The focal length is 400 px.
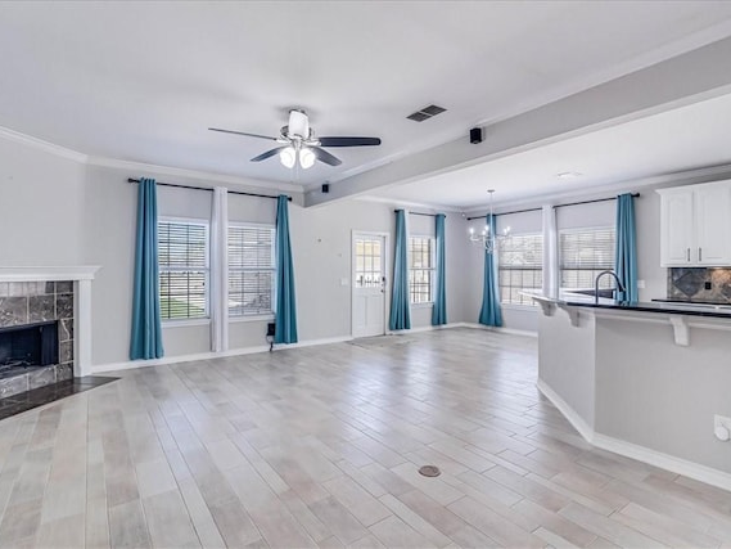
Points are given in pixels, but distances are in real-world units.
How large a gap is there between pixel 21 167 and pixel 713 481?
23.0 ft

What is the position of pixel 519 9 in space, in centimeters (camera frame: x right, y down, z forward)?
(89, -154, 231)

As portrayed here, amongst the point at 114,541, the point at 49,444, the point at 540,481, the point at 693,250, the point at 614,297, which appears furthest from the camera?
the point at 693,250

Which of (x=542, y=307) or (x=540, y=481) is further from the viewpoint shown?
(x=542, y=307)

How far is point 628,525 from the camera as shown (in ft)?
7.11

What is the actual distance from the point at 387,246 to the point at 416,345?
2.30 m

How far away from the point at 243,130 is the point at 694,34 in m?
3.83

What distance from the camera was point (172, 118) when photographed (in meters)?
3.98

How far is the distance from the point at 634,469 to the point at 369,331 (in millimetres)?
5717

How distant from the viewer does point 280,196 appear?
6871 mm

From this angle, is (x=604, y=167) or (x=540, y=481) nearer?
(x=540, y=481)

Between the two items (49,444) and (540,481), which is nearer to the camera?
(540,481)

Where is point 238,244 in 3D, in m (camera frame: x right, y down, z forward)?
(-2.13, -0.49, 6.63)

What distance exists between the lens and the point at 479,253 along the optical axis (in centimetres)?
942

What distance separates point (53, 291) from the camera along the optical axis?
4.97m

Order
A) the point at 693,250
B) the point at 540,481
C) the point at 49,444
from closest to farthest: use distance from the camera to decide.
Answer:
1. the point at 540,481
2. the point at 49,444
3. the point at 693,250

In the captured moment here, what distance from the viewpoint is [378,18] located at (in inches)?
94.8

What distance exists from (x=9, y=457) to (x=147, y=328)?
8.96 feet

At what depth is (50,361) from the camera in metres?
4.96

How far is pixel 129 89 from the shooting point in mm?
3331

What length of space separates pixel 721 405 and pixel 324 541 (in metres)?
2.63

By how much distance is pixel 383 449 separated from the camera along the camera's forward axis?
3.12m

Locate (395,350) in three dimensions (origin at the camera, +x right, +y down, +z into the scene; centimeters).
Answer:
(51, 131, 688)
